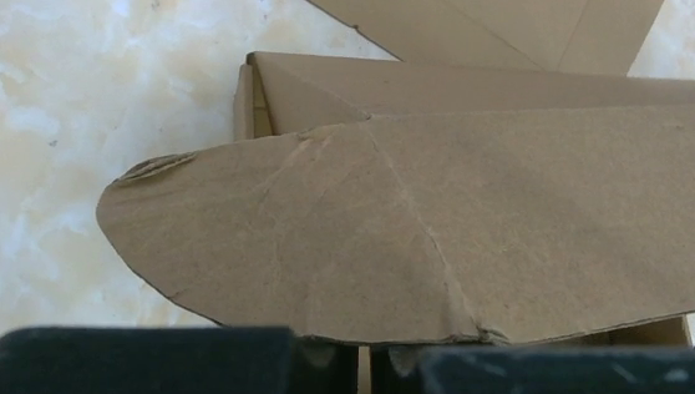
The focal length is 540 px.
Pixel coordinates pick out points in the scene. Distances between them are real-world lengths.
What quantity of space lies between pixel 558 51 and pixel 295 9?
21.0 cm

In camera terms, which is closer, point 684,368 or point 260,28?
point 684,368

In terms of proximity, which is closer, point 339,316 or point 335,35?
point 339,316

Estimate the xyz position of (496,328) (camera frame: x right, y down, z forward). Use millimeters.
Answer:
(22, 19, 79)

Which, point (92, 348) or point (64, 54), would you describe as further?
point (64, 54)

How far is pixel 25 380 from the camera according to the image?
3.3 cm

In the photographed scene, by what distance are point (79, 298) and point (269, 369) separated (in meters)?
0.30

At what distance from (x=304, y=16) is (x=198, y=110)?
95 millimetres

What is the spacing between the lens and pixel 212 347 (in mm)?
34

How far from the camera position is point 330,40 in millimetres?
357

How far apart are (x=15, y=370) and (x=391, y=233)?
0.223 ft

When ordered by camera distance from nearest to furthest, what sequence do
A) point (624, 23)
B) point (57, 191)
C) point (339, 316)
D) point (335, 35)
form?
point (339, 316), point (57, 191), point (335, 35), point (624, 23)

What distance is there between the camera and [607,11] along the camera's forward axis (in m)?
0.43

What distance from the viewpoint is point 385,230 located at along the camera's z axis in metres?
0.10

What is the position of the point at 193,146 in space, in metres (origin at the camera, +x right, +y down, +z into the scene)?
(-0.092, -0.030, 0.324)

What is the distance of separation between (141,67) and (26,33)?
0.204 ft

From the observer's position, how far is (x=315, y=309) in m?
0.09

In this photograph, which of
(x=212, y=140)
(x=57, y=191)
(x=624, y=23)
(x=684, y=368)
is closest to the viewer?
(x=684, y=368)

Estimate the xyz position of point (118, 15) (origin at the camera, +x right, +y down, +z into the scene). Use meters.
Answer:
(-0.135, -0.107, 0.317)

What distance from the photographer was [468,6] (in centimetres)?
39.1

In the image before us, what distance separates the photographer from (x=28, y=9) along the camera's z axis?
0.30m

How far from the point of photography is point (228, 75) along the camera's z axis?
0.33 m
